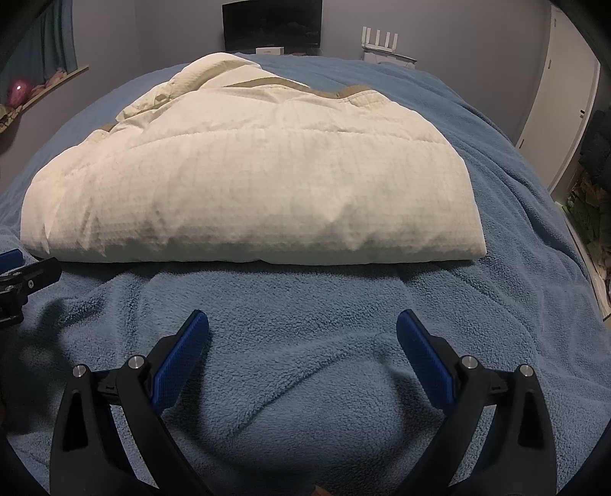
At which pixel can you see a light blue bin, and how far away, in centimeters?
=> light blue bin not found
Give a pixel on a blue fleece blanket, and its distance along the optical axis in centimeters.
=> (305, 374), 13 cm
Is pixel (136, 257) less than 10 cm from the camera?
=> no
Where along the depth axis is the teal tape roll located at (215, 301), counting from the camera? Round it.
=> not in this picture
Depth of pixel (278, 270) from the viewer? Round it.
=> roughly 17 cm
